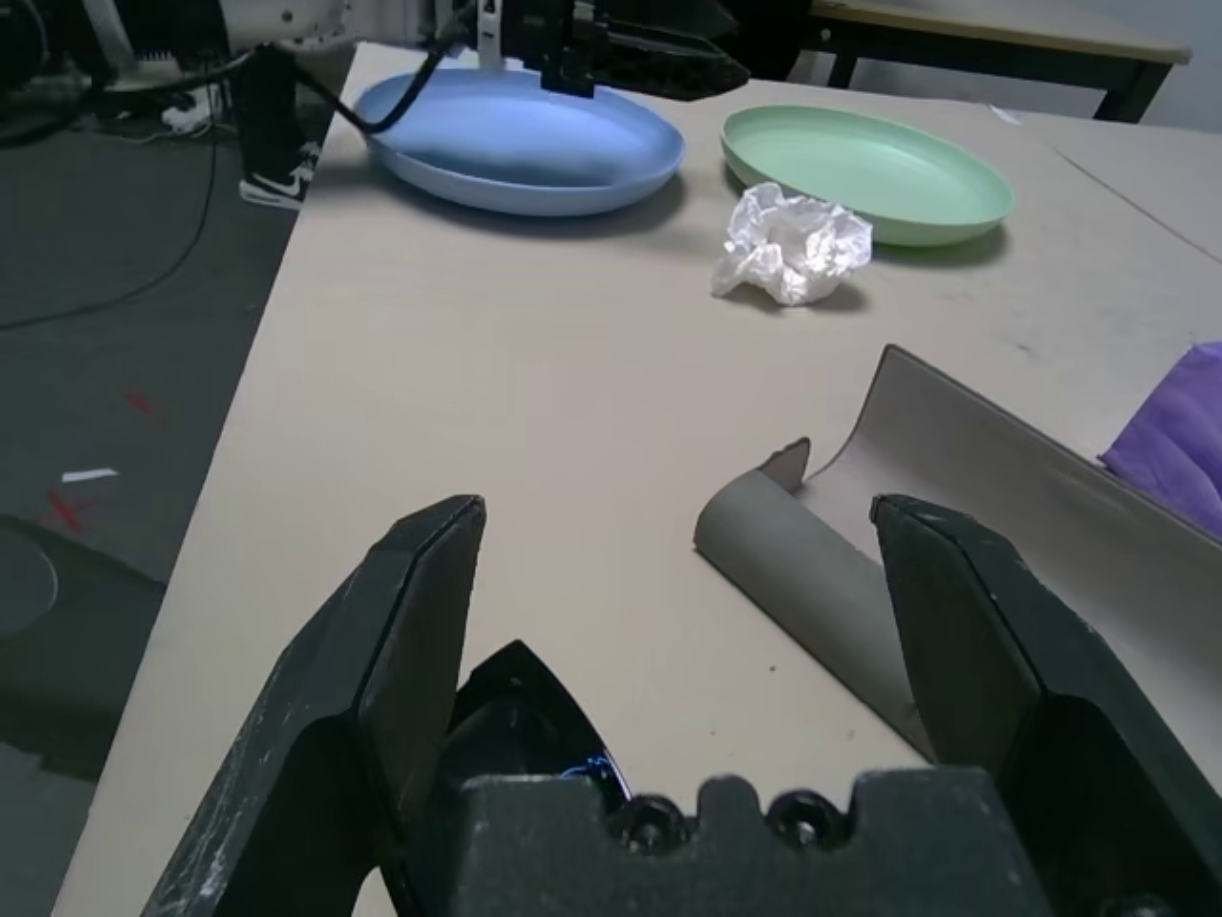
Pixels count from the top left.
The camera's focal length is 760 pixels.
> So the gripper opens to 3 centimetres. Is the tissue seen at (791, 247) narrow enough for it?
No
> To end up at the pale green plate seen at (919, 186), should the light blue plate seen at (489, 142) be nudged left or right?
Right
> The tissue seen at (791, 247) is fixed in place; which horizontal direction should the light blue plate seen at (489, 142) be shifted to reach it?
Right
